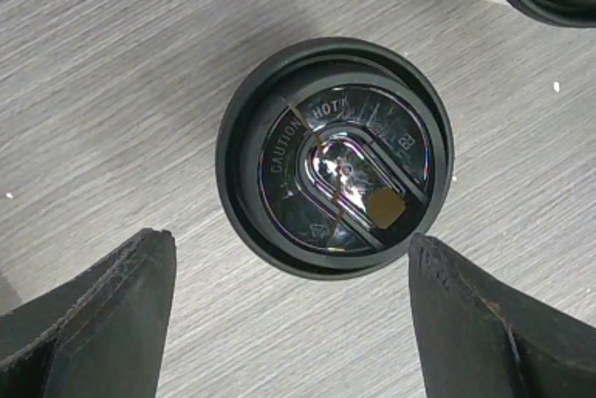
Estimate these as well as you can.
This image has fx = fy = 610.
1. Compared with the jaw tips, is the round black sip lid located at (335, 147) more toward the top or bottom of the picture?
top
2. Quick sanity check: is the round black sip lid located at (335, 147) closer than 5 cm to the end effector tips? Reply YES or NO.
NO
